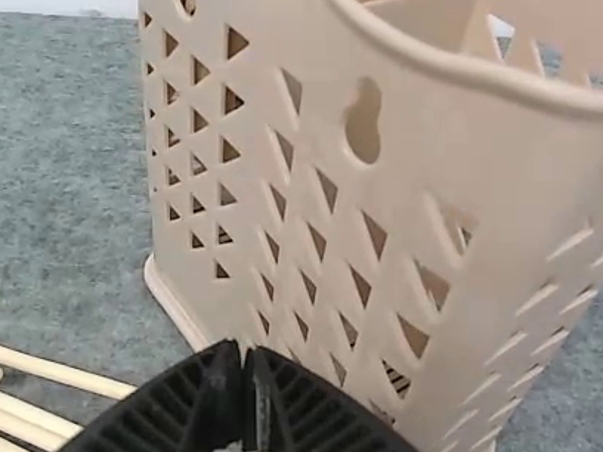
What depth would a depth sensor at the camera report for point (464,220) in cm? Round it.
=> about 12 centimeters
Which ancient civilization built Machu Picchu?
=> The Inca civilization built Machu Picchu in the 15th century.
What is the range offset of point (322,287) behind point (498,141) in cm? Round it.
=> about 6 centimeters
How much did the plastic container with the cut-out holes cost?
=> The photo doesn't show what it cost, so I can't tell.
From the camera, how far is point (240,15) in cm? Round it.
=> about 15 centimeters
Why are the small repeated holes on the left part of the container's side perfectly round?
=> They aren't round; they're triangular.
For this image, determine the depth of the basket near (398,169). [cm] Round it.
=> about 12 centimeters
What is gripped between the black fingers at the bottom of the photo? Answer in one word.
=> Nothing
